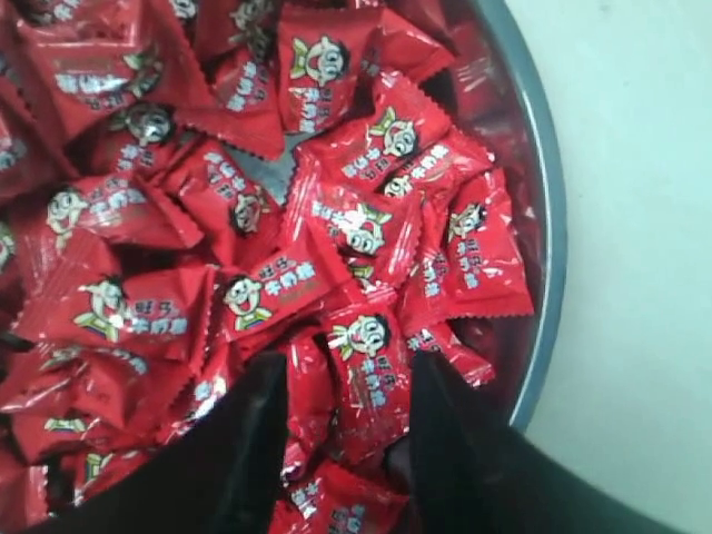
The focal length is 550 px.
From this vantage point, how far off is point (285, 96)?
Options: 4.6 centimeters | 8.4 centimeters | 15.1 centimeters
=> 15.1 centimeters
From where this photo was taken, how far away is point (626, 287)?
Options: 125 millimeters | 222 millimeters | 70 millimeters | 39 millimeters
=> 222 millimeters
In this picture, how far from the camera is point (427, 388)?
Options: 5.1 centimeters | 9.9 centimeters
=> 9.9 centimeters
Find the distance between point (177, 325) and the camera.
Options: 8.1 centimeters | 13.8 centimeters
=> 13.8 centimeters
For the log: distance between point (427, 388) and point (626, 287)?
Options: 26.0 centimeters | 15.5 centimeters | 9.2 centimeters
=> 15.5 centimeters
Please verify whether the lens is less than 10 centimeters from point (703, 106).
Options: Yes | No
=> No
